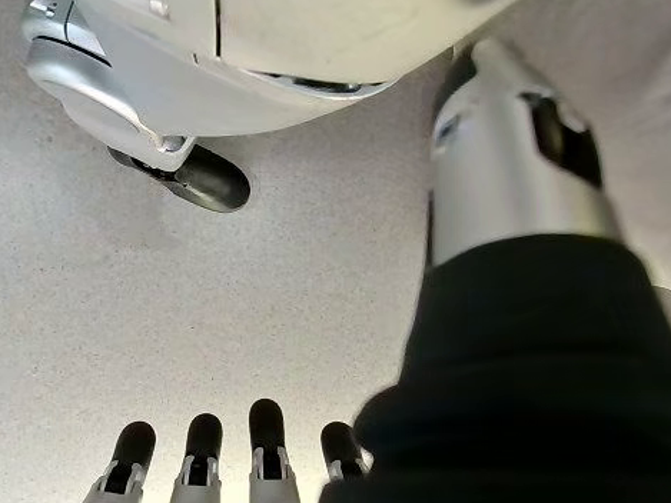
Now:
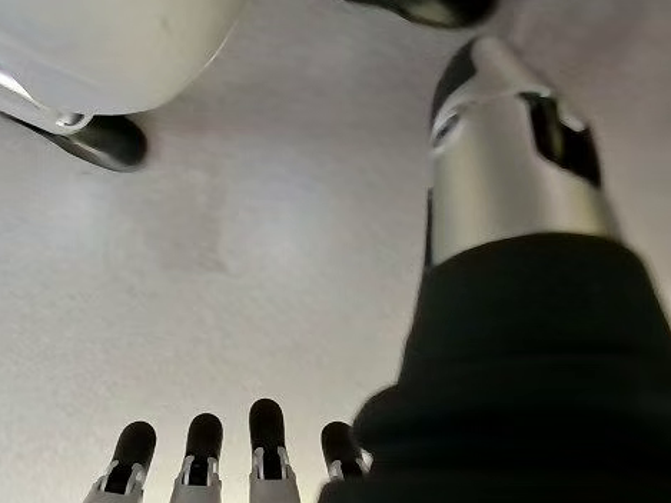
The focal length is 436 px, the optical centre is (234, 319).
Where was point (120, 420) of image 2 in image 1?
[103, 392]
